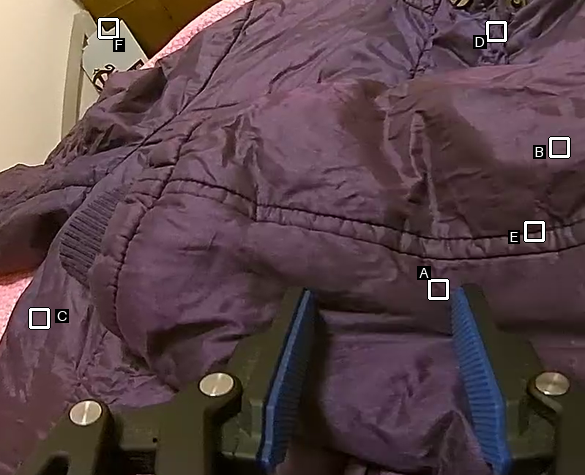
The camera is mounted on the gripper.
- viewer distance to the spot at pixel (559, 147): 4.1 inches
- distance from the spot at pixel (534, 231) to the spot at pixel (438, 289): 1.2 inches
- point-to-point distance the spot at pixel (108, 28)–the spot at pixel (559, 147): 78.4 inches
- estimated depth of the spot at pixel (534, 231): 4.3 inches
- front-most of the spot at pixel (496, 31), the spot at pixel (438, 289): the spot at pixel (438, 289)
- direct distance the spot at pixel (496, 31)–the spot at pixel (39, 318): 10.5 inches
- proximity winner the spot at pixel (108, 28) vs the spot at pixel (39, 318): the spot at pixel (39, 318)
